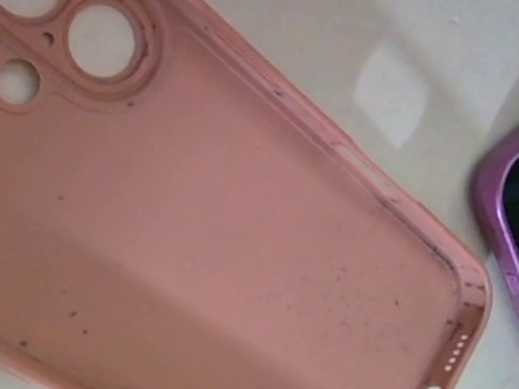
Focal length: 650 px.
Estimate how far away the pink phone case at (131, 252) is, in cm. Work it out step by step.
Physical size ≈ 7.7 cm
Edges: (35, 380), (272, 69)
Size in the image = √((272 − 35)² + (380 − 69)²) = 391 px
Depth = focal length × physical size / size in the image = 650 × 7.7 / 391 = 12.8 cm
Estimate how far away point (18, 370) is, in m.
0.114
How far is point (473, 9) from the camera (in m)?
0.163
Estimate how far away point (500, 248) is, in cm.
16.7
